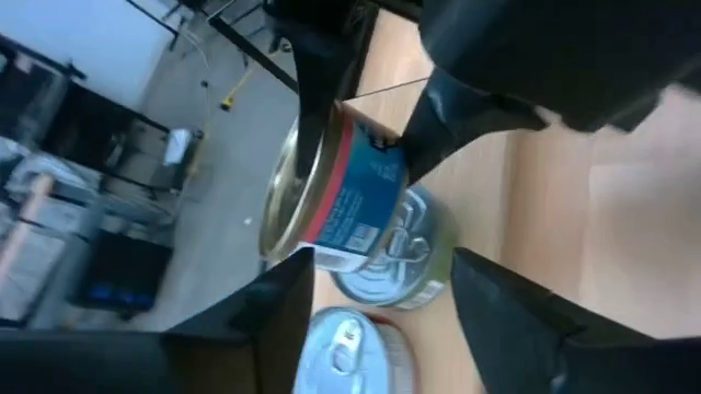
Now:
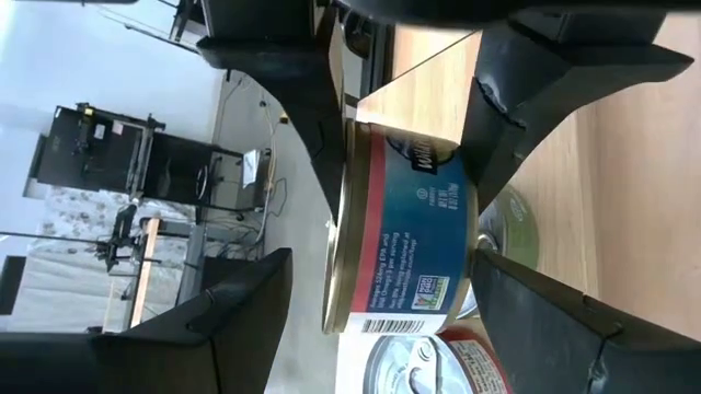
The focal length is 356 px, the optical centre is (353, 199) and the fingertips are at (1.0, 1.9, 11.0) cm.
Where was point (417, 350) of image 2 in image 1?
[344, 329]
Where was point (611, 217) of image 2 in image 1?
[514, 237]
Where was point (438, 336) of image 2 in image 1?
[366, 318]
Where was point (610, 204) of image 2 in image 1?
[515, 227]
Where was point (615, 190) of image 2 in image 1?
[520, 217]
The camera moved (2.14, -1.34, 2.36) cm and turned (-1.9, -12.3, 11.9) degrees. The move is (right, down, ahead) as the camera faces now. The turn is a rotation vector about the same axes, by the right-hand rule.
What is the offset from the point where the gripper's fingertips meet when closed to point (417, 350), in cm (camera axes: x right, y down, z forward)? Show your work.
In image 1: (344, 329)
Lens distortion: small
Without the rotation = (344, 329) rotated by (1.9, 12.3, -11.9) degrees = (447, 310)
Shift in y = 310 - 350 = -40 px
Pixels from centre = 310 - 199 = 111 px
Depth = (focal length * move down - pixels from centre * move ahead) / shift = (356 * (-1.34) - 111 * 2.36) / (-40) = (-477.04 - 261.96) / (-40) = -739 / (-40) = 18.5 cm
Right of the camera = (x - centre x) * depth / focal length = (417 - 353) * 18.5 / 356 = 3.3 cm
Down from the camera = (y - centre y) * depth / focal length = (350 - 199) * 18.5 / 356 = 7.8 cm
From the fingertips = (right, down, depth) - fingertips = (3.3, 7.8, 18.5) - (1.0, 1.9, 11.0) = (2.3, 5.9, 7.5) cm
Would closing now pinch that exact spot? no
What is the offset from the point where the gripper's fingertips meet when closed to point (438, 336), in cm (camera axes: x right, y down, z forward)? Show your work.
In image 1: (366, 318)
Lens distortion: small
Without the rotation = (366, 318) rotated by (1.9, 12.3, -11.9) degrees = (467, 296)
Shift in y = 296 - 336 = -40 px
Pixels from centre = 296 - 199 = 97 px
Depth = (focal length * move down - pixels from centre * move ahead) / shift = (356 * (-1.34) - 97 * 2.36) / (-40) = (-477.04 - 228.92) / (-40) = -705.96 / (-40) = 17.6 cm
Right of the camera = (x - centre x) * depth / focal length = (438 - 353) * 17.6 / 356 = 4.2 cm
Down from the camera = (y - centre y) * depth / focal length = (336 - 199) * 17.6 / 356 = 6.8 cm
From the fingertips = (right, down, depth) - fingertips = (4.2, 6.8, 17.6) - (1.0, 1.9, 11.0) = (3.2, 4.9, 6.6) cm
Would closing now pinch that exact spot? no
